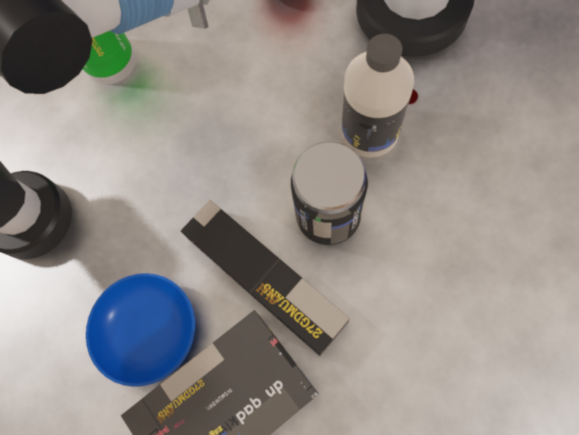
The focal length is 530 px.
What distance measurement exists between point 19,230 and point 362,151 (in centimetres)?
37.0

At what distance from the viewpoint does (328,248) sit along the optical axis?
564 millimetres

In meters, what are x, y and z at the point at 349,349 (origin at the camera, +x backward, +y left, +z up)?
(-0.531, -0.061, -0.132)

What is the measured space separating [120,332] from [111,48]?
31.1cm

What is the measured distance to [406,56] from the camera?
2.041 feet

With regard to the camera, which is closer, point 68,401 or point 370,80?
point 370,80

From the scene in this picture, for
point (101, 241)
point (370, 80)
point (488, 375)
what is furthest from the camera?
point (101, 241)

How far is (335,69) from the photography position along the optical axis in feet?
2.060

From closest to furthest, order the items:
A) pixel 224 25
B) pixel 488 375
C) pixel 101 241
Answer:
pixel 488 375
pixel 101 241
pixel 224 25

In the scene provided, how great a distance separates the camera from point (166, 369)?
1.708 ft

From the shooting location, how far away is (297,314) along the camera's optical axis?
0.508 meters

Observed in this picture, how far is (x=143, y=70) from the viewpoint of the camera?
644 mm

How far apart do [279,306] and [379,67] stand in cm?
23.8

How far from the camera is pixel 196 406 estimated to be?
47.7 centimetres

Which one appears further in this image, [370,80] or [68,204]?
[68,204]

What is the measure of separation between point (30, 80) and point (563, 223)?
1.697ft

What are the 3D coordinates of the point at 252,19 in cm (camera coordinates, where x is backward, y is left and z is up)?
(-65.7, 4.5, 24.5)

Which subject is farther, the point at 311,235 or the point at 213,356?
the point at 311,235

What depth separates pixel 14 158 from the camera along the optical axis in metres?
0.620

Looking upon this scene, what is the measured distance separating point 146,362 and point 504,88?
49.3 cm

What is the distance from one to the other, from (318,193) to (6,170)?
28.1cm

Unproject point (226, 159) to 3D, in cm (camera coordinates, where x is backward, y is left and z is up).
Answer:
(-60.2, 7.2, 6.6)

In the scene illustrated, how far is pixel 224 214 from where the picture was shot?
543 millimetres
